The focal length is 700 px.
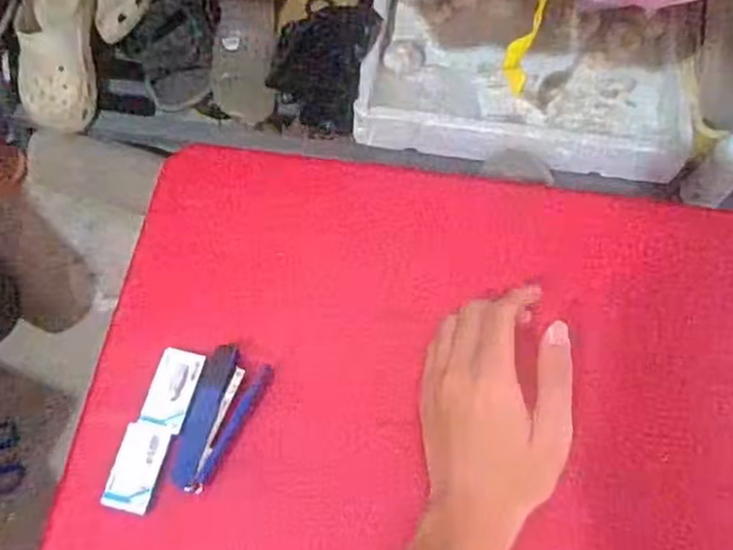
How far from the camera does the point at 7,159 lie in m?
1.15

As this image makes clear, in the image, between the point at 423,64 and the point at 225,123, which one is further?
the point at 225,123

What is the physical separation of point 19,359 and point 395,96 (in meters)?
0.67

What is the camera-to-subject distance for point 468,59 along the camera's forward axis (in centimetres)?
101.7

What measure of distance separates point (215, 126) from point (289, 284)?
61.8cm

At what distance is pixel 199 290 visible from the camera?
0.55 metres

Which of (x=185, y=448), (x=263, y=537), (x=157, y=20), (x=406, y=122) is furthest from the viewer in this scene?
(x=157, y=20)

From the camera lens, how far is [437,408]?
0.43 meters

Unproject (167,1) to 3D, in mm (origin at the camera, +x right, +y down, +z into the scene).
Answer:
(-292, -401, 1032)

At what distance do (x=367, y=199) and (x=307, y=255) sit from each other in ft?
0.25

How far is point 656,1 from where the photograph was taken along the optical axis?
571mm

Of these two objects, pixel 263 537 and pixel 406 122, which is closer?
pixel 263 537

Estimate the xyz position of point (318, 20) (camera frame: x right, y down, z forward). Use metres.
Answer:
(-0.068, -0.356, 0.986)

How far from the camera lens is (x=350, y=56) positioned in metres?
0.96

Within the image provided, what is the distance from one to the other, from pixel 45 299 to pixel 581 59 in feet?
2.84

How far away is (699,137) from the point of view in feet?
3.03

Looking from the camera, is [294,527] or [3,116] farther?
[3,116]

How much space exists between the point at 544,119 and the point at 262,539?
0.69m

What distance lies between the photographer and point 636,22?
3.420 ft

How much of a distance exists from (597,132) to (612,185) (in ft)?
0.26

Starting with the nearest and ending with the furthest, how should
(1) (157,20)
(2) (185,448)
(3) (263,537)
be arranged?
(2) (185,448) < (3) (263,537) < (1) (157,20)

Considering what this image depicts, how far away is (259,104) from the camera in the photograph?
101.6cm

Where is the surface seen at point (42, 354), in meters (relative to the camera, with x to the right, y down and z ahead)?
(-0.482, 0.119, 1.045)
